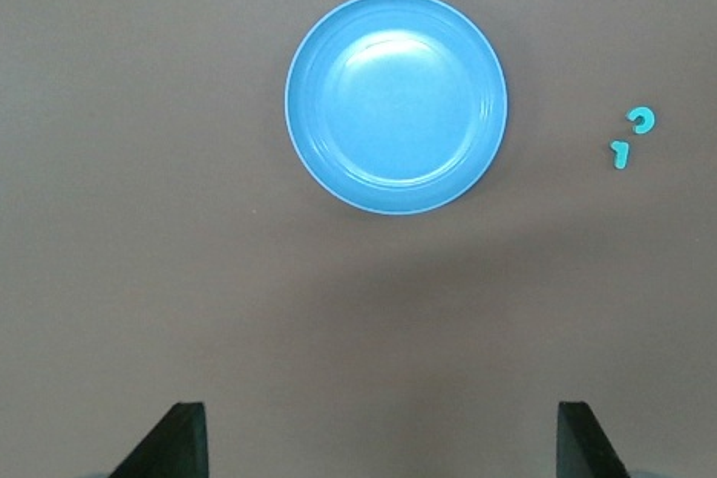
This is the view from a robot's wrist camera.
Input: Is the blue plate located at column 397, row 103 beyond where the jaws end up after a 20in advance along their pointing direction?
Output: No
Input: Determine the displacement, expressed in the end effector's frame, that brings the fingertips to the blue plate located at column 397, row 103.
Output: 0.5in left, then 4.3in up, then 15.5in forward
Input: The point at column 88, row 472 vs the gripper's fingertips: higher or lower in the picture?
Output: Lower
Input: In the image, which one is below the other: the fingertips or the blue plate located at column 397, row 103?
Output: The fingertips
